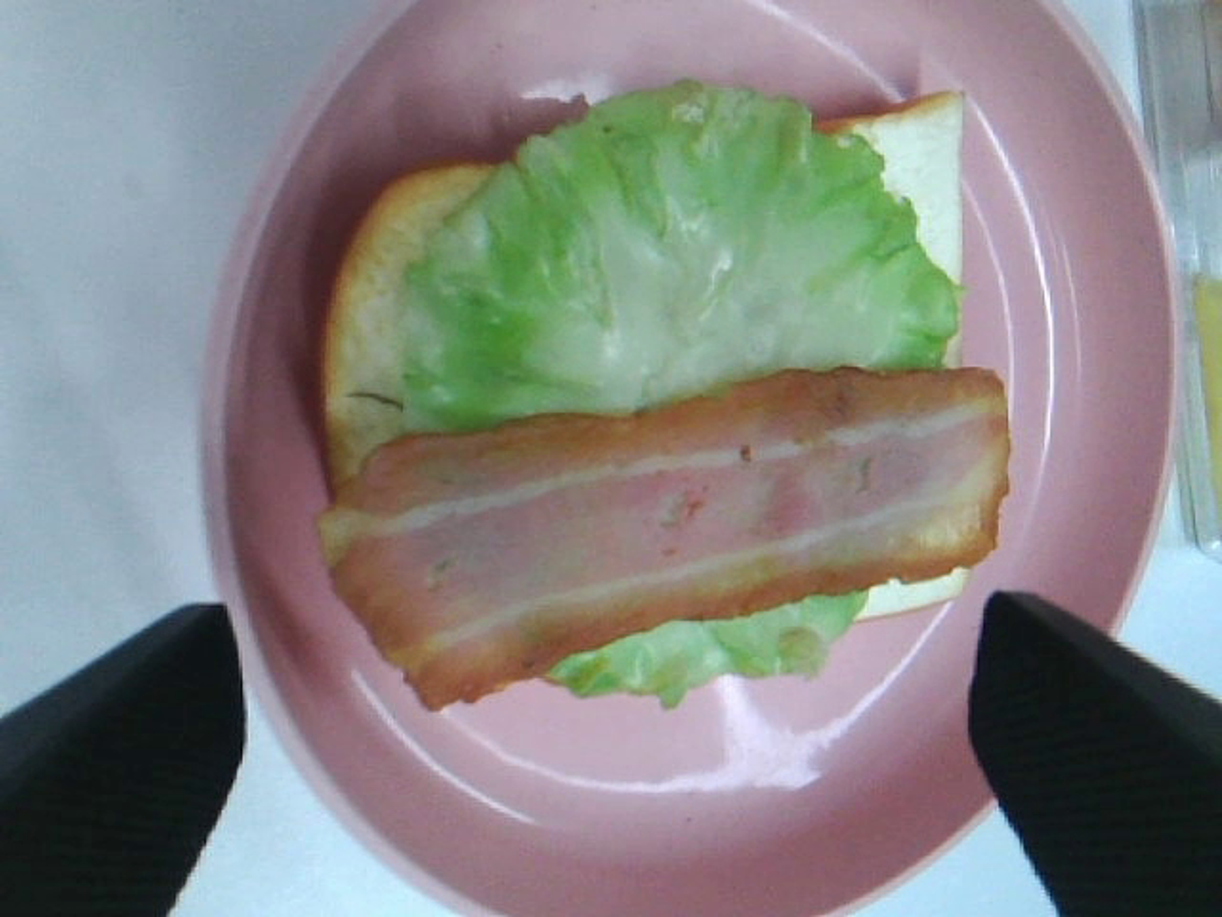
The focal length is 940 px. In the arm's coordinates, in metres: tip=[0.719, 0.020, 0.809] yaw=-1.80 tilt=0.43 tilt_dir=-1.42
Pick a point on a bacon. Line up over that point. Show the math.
Bacon: pixel (499, 553)
Going straight down, the gripper lands at: (500, 550)
Offset right in the image: about 0.000 m
Offset up in the image: about -0.001 m
Image right, in the arm's axes = (cos(yaw), sin(yaw)) = (cos(-1.80), sin(-1.80)) = (-0.227, -0.974)
Image up, in the arm's axes = (-sin(yaw), cos(yaw)) = (0.974, -0.227)
Move = offset right * image right + offset up * image up = 0.000 * (-0.227, -0.974) + (-0.001) * (0.974, -0.227) = (-0.001, 0.000) m
Goal = tip + move = (0.719, 0.020) + (-0.001, 0.000) = (0.718, 0.020) m
Distance to move = sqrt((-0.001)^2 + 0.000^2) = 0.001 m
Already lined up (within 0.02 m)? 0.001 < 0.02, so yes
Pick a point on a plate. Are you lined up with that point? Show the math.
Plate: pixel (783, 793)
Going straight down, the gripper lands at: (500, 550)
Offset right in the image: about 0.075 m
Offset up in the image: about -0.075 m
Image right, in the arm's axes = (cos(yaw), sin(yaw)) = (cos(-1.80), sin(-1.80)) = (-0.227, -0.974)
Image up, in the arm's axes = (-sin(yaw), cos(yaw)) = (0.974, -0.227)
Move = offset right * image right + offset up * image up = 0.075 * (-0.227, -0.974) + (-0.075) * (0.974, -0.227) = (-0.090, -0.056) m
Goal = tip + move = (0.719, 0.020) + (-0.090, -0.056) = (0.629, -0.036) m
Distance to move = sqrt((-0.090)^2 + (-0.056)^2) = 0.106 m
Lined up (within 0.02 m)? 0.106 >= 0.02, so no
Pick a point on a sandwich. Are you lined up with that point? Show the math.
Sandwich: pixel (642, 373)
Going straight down, the gripper lands at: (500, 550)
Offset right in the image: about 0.027 m
Offset up in the image: about 0.029 m
Image right, in the arm's axes = (cos(yaw), sin(yaw)) = (cos(-1.80), sin(-1.80)) = (-0.227, -0.974)
Image up, in the arm's axes = (-sin(yaw), cos(yaw)) = (0.974, -0.227)
Move = offset right * image right + offset up * image up = 0.027 * (-0.227, -0.974) + 0.029 * (0.974, -0.227) = (0.022, -0.033) m
Goal = tip + move = (0.719, 0.020) + (0.022, -0.033) = (0.741, -0.013) m
Distance to move = sqrt(0.022^2 + (-0.033)^2) = 0.040 m
Lined up (within 0.02 m)? 0.040 >= 0.02, so no
